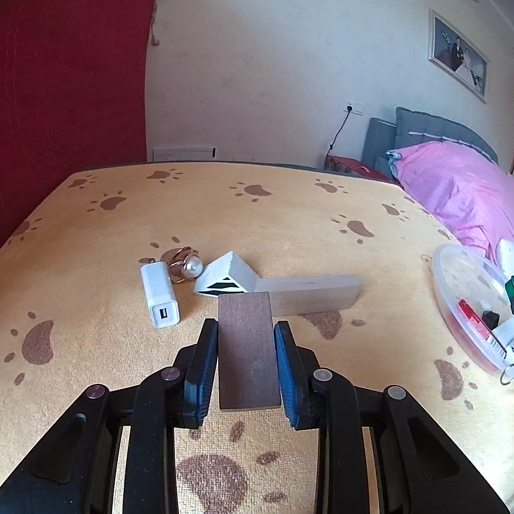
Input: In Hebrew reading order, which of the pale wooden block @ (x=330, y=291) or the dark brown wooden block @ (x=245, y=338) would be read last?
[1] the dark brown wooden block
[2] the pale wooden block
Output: [1] the dark brown wooden block
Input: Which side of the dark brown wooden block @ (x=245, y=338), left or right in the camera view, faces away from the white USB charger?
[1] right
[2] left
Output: [1] right
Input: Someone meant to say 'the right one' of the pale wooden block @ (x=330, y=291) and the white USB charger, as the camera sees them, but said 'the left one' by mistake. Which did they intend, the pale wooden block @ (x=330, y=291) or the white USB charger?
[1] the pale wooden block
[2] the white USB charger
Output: [1] the pale wooden block
